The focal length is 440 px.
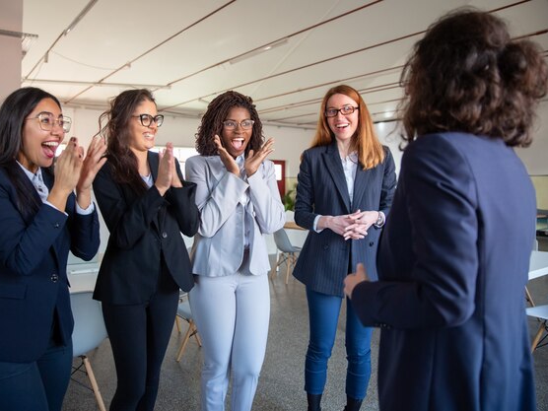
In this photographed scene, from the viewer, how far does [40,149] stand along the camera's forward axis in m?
1.50

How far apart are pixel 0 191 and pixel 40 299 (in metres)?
0.37

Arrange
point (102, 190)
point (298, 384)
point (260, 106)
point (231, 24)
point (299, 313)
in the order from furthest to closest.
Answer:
point (260, 106) → point (231, 24) → point (299, 313) → point (298, 384) → point (102, 190)

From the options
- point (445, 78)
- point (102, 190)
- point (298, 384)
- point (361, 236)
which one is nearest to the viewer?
point (445, 78)

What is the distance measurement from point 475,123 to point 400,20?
207 inches

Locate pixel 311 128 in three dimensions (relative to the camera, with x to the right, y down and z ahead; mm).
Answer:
(1245, -2532, 14395)

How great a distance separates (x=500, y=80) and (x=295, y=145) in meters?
13.3

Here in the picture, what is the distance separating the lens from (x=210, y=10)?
5381 millimetres

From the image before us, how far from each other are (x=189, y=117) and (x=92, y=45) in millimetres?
5540

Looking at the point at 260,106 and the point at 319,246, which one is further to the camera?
the point at 260,106

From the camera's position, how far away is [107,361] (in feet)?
11.4

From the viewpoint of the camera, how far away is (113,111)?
6.19 ft

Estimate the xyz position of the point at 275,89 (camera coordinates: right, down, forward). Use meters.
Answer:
(0.03, -2.46, 9.21)

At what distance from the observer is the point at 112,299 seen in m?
1.71

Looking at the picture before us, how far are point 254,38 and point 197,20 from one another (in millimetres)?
988

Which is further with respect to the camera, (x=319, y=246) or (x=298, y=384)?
(x=298, y=384)

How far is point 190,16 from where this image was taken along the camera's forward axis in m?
5.55

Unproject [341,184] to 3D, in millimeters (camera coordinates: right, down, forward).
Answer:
(357, -110, 2318)

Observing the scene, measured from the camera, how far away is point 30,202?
1.44 meters

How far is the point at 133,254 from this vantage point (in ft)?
5.79

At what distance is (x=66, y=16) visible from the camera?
540 centimetres

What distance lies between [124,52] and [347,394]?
622cm

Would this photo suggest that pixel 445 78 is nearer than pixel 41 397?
Yes
